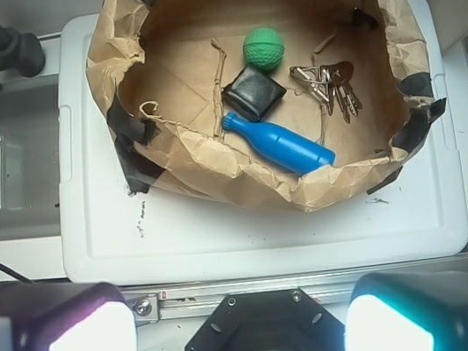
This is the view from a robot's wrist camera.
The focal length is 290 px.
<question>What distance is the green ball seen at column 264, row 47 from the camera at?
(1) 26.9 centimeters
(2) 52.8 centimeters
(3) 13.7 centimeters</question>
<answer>1</answer>
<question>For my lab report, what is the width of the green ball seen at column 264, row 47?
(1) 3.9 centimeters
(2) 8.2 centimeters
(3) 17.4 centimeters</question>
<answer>1</answer>
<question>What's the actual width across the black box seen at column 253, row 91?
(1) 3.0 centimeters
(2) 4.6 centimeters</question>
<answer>2</answer>
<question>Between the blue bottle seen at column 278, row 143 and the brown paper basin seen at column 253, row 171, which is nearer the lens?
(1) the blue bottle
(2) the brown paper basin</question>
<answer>2</answer>
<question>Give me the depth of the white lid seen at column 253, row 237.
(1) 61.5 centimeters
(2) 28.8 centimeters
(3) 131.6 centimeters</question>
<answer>2</answer>
